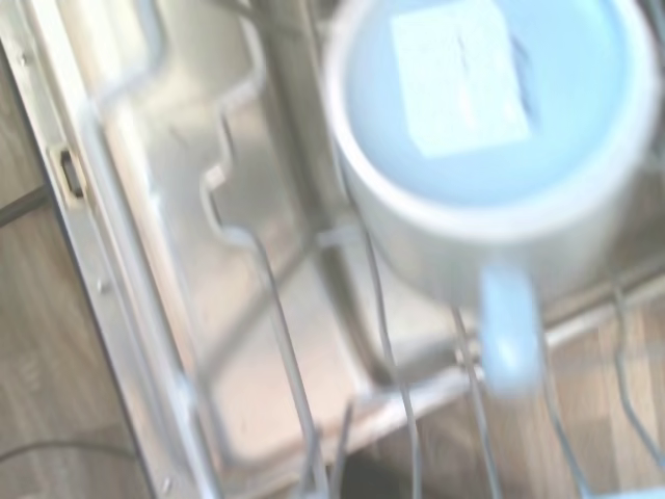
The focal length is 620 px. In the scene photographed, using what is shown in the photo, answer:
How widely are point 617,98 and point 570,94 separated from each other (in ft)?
0.037

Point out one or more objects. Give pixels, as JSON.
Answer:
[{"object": "pale round cup", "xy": [488, 155]}]

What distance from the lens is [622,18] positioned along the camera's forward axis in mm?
148

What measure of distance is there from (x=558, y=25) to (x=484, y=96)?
0.024 metres

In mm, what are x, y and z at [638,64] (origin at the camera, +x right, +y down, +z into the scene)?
(68, -43, 144)

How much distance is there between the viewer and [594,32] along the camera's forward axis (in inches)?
6.03

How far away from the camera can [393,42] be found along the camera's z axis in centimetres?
16.5

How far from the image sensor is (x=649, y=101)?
14.3 centimetres

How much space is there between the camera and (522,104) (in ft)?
0.518

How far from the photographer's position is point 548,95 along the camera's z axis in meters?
0.156

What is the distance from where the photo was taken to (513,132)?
0.515ft

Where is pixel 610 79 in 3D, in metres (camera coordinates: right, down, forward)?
(0.064, -0.041, 0.149)

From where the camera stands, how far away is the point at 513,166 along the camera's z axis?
154 mm

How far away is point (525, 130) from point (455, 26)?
0.110 ft
